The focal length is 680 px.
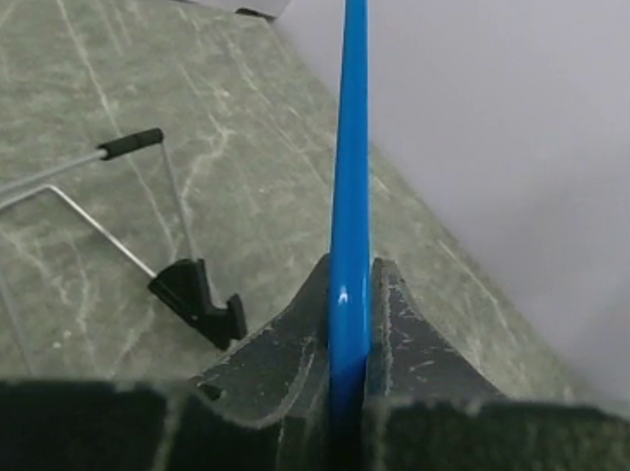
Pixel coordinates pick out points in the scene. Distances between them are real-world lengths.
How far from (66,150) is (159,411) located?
0.53 m

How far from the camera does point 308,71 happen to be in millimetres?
897

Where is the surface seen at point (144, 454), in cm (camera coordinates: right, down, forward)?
(-0.8, 1.1, 3.6)

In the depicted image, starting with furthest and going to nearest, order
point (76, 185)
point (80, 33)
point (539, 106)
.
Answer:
point (539, 106) → point (80, 33) → point (76, 185)

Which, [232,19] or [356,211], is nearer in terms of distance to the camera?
[356,211]

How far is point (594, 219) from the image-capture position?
2.532 feet

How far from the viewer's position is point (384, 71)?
2.902 ft

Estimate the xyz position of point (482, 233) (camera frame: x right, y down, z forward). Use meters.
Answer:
(0.214, -0.002, 0.846)

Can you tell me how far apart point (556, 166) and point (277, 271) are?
0.40m

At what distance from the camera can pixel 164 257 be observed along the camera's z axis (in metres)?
0.52

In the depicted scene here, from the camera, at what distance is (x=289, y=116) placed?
2.559 feet

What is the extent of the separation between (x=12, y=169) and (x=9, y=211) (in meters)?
0.04

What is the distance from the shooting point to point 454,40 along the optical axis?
824 mm

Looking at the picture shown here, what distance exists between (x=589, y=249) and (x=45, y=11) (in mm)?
632

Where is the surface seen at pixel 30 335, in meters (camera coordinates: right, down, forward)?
(-0.162, 0.057, 0.412)

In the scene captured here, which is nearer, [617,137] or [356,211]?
[356,211]

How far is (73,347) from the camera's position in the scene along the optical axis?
423 mm

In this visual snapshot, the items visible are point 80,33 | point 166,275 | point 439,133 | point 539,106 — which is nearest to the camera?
point 166,275

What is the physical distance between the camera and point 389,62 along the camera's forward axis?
2.879 feet

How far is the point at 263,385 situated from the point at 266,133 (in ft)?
2.16

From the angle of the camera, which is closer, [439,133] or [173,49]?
[173,49]

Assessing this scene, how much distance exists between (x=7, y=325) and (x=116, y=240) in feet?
0.34

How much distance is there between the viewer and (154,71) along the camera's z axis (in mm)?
672
